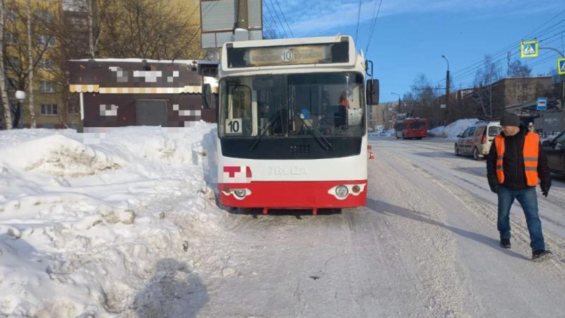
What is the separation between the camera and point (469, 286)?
4.25 meters

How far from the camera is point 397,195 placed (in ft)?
31.4

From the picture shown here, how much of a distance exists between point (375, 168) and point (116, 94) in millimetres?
9561

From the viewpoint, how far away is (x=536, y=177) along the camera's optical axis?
5.10 meters

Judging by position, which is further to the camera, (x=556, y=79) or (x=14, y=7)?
(x=556, y=79)

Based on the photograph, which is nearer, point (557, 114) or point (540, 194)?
point (540, 194)

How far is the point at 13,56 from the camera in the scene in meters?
34.6

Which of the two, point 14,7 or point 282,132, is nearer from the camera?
point 282,132

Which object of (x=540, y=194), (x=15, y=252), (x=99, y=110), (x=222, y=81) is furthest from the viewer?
(x=99, y=110)

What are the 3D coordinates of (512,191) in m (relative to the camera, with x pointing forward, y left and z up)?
(5.26, -2.97, -0.42)

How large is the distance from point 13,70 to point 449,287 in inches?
1495

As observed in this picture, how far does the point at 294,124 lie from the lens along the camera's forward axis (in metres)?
6.62

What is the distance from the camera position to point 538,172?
16.9 ft

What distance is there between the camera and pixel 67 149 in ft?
23.6

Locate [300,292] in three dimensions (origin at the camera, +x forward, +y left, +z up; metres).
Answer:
(4.17, -0.19, -1.37)

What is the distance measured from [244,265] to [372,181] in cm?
764

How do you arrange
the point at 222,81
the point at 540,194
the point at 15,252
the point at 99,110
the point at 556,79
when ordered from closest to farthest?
the point at 15,252 → the point at 222,81 → the point at 540,194 → the point at 99,110 → the point at 556,79

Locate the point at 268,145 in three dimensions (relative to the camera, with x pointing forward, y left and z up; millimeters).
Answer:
(6605, 227, 212)

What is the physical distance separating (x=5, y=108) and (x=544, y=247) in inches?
1100

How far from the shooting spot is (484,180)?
12266 millimetres

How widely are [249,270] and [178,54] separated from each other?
2308cm

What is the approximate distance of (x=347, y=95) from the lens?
21.8 ft

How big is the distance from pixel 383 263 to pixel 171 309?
2.59 metres
